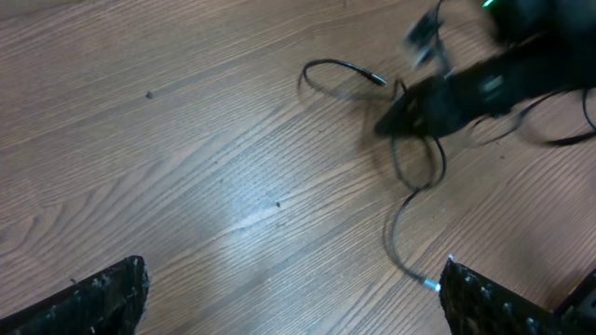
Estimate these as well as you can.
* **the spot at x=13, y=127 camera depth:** 36.1 cm
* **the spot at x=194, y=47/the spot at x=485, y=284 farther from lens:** the spot at x=194, y=47
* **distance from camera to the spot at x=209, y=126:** 41.7 cm
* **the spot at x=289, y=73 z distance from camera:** 46.4 cm
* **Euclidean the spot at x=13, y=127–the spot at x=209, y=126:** 22.7 cm
